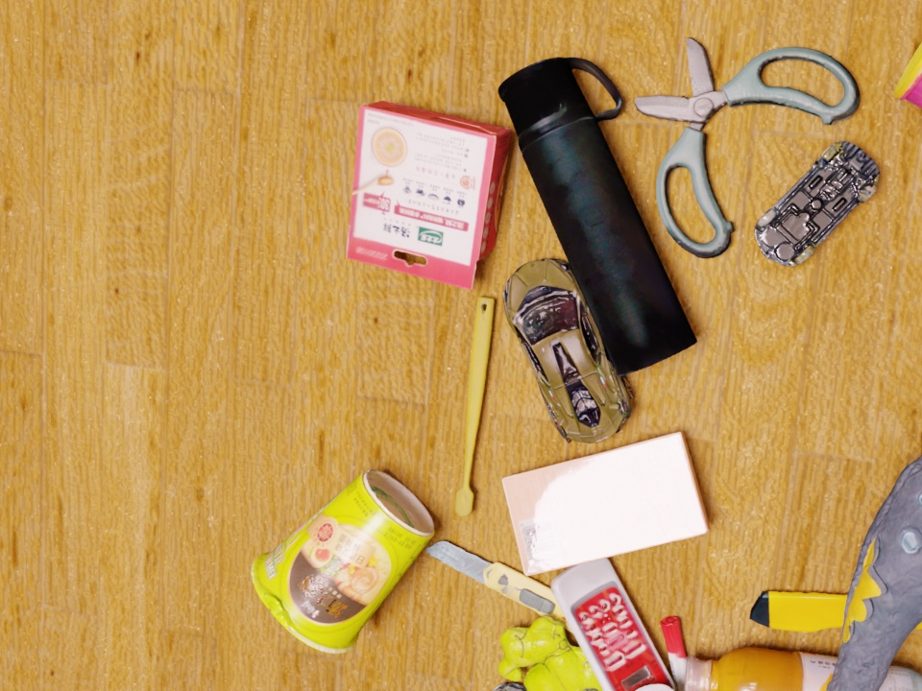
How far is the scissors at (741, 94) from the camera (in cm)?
68.4
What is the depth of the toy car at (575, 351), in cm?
71.7
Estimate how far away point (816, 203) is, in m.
0.657
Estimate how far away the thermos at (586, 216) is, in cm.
68.5
